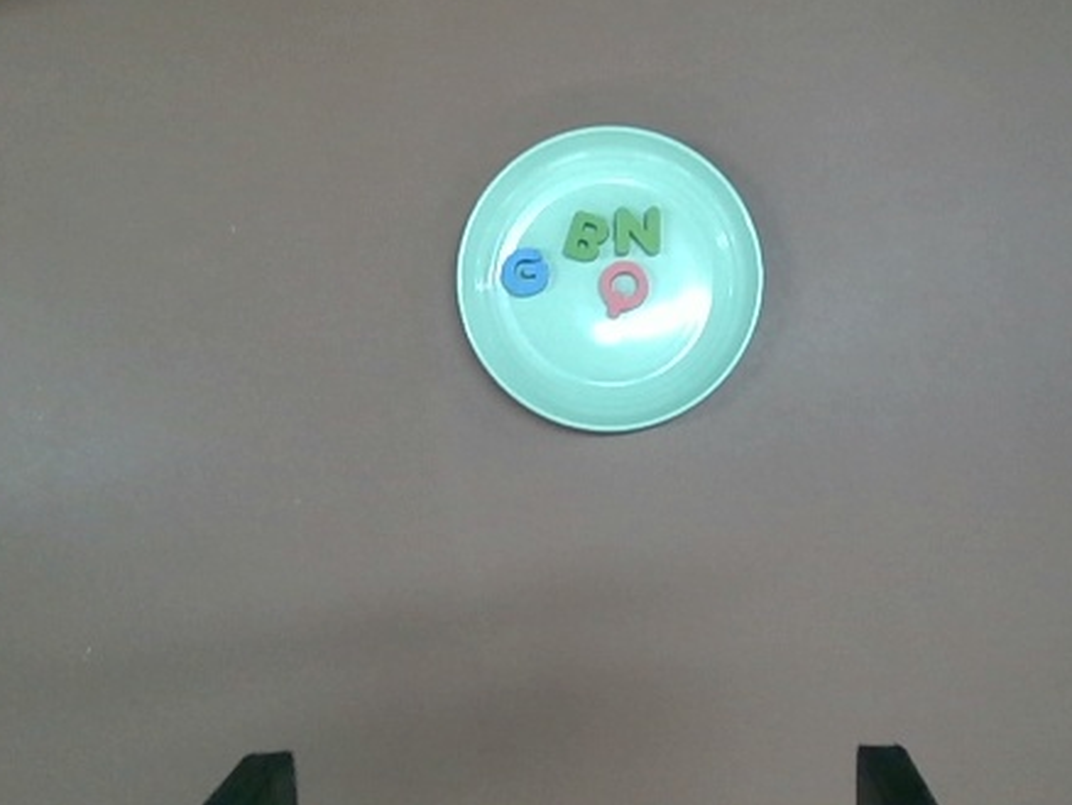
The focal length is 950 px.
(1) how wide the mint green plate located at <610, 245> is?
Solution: 19.9cm
